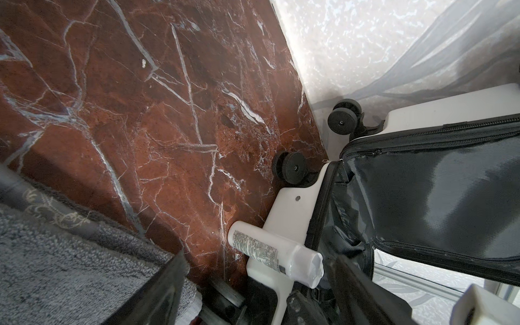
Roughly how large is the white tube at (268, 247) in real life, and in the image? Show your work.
Real span ~ 14.2 cm
Edge pixels: (229, 229), (323, 274)
Span in pixels = sqrt((323 - 229)**2 + (274 - 229)**2) = 104 px
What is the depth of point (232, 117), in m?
0.291
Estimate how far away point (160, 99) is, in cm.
21.6
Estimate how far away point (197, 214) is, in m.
0.249
